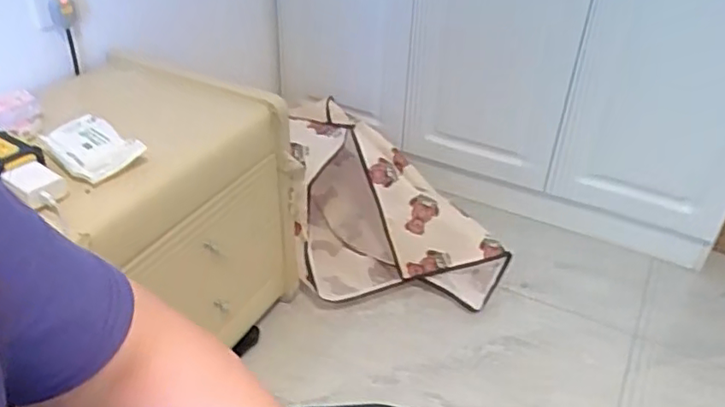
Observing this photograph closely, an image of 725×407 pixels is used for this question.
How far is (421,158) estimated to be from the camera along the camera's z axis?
5.538ft

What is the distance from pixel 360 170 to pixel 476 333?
451 mm

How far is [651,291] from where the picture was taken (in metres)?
1.394

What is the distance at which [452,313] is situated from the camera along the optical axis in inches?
53.14

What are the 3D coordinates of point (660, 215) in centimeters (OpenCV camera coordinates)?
(70.2, 2.9, 144.0)

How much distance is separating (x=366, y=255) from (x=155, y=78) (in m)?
0.612

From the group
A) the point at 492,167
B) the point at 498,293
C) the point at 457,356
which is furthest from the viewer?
the point at 492,167

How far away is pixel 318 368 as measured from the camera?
52.35 inches

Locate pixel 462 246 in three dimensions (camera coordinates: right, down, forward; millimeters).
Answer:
(215, 93, 1321)

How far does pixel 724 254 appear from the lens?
146.1 centimetres

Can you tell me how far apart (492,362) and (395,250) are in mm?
311

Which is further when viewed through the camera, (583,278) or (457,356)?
(583,278)

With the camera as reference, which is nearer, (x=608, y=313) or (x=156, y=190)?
(x=156, y=190)

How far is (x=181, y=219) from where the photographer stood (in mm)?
1024

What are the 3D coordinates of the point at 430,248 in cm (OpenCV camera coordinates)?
(14.9, 9.8, 133.8)

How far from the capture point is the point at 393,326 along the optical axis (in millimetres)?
1316

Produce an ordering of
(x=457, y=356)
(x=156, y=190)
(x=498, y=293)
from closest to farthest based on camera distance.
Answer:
(x=156, y=190) → (x=457, y=356) → (x=498, y=293)

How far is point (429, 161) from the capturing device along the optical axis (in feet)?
5.486

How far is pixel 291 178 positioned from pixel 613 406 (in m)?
0.739

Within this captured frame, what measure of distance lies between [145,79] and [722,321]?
131.7cm

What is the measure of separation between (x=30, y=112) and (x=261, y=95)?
364 millimetres

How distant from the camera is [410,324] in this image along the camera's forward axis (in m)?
1.321
